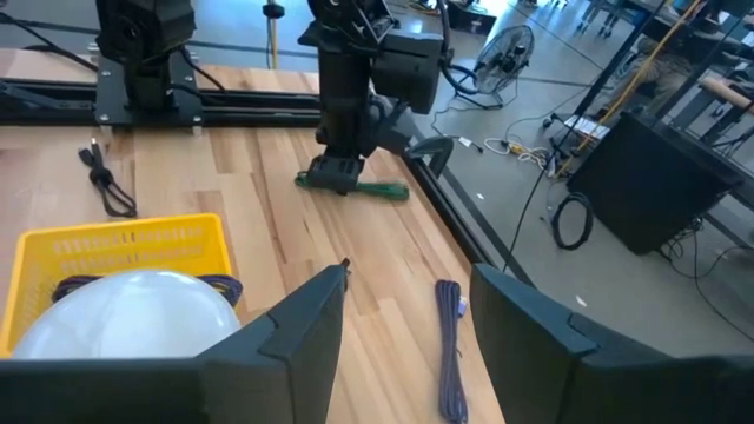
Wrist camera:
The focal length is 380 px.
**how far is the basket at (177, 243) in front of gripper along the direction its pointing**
24.6 centimetres

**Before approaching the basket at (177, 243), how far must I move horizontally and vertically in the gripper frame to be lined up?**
left by 20.7 centimetres, then down by 10.4 centimetres

